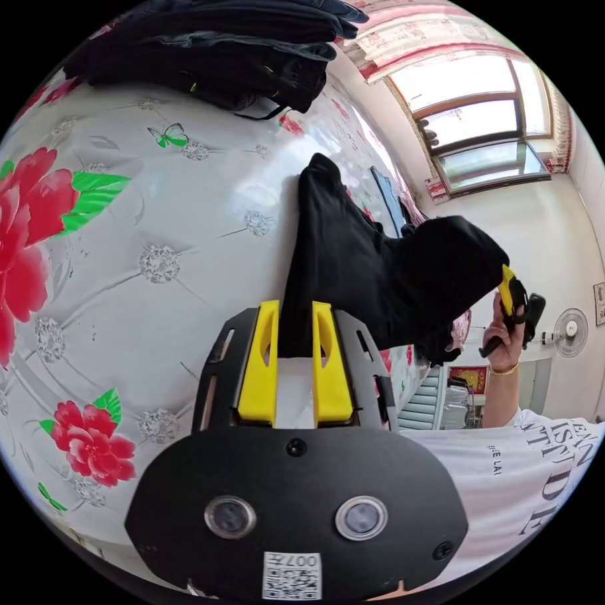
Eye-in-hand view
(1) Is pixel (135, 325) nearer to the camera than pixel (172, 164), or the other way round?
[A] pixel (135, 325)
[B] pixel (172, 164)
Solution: [A]
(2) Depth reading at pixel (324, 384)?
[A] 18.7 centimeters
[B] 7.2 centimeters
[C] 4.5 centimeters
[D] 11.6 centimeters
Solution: [B]
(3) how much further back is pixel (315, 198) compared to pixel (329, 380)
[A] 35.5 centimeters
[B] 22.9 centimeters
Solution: [B]
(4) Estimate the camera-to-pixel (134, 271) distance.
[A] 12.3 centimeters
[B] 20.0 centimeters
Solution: [A]
